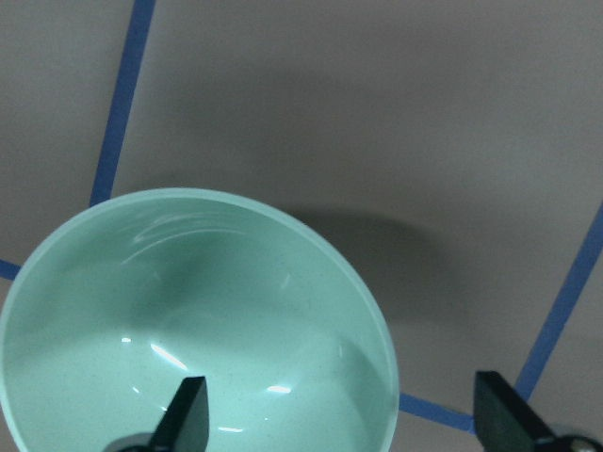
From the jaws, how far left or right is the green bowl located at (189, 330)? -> 2.7 in to the left, roughly.
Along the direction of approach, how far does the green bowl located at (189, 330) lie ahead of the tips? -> Approximately 2.1 in.
